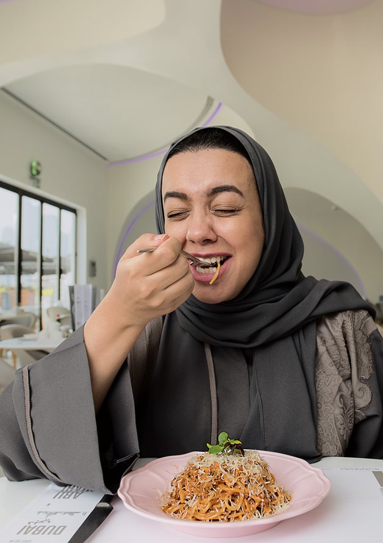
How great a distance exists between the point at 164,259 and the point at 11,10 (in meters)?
4.46

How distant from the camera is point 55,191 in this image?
800 cm

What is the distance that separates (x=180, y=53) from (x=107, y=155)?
5.64m

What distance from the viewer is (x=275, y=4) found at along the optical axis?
4.47 m

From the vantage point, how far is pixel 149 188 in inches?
380

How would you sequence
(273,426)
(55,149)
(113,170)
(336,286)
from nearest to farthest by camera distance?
(273,426) → (336,286) → (55,149) → (113,170)

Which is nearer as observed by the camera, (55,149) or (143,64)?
(143,64)

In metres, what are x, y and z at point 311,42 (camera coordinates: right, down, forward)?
(1.15, -2.19, 4.59)

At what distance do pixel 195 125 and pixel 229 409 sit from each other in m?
7.83

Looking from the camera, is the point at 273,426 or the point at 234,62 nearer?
the point at 273,426

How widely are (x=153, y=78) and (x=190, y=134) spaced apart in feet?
18.7

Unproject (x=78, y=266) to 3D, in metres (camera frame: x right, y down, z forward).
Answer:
(-2.18, -0.09, 9.29)

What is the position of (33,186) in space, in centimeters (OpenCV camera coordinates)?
(-239, -129, 731)

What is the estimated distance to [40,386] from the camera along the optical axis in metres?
0.85

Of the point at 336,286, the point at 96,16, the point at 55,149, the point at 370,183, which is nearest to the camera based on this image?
the point at 336,286

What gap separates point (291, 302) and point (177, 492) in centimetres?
59

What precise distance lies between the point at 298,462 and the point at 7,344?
390 cm

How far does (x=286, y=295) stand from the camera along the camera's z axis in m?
1.19

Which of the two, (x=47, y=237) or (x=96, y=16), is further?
(x=47, y=237)

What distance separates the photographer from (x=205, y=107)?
7578mm

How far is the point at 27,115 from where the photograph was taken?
7.18m

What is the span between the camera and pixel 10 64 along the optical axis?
4480mm

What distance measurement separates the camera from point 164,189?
1185mm
